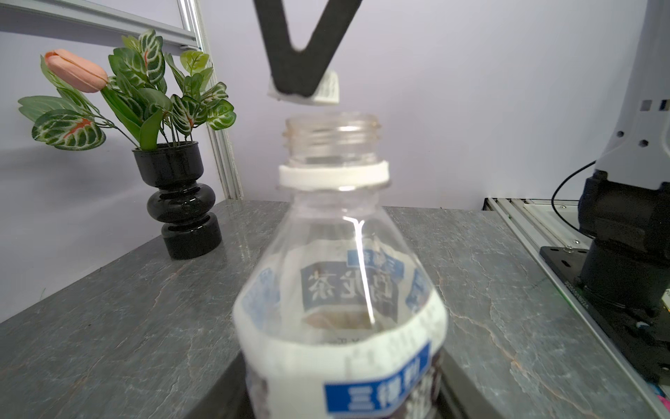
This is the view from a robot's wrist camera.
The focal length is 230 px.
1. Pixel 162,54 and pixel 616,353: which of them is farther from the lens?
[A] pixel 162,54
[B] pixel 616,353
A
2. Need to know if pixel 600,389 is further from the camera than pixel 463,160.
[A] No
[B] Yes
A
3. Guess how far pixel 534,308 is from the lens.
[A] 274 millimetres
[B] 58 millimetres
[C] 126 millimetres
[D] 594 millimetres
A
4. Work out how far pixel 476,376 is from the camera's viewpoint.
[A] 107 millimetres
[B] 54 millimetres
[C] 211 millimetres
C
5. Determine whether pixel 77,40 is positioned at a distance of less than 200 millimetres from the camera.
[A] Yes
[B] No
B
